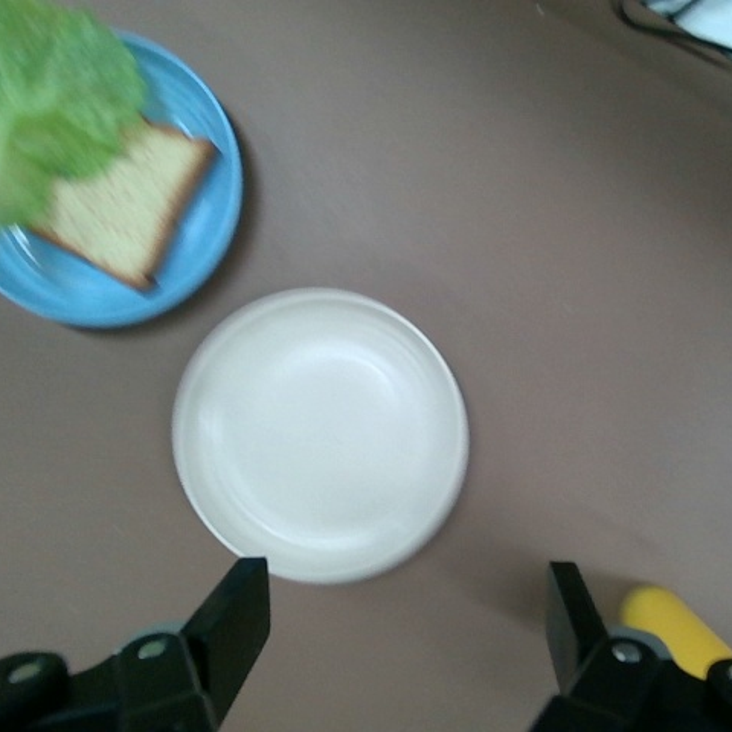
**To put the lettuce leaf dead centre, is aiming the camera a bit more to the right the correct fix?**
no

**Poking the lettuce leaf so it moves toward the image's vertical centre line: left or right side?**
left

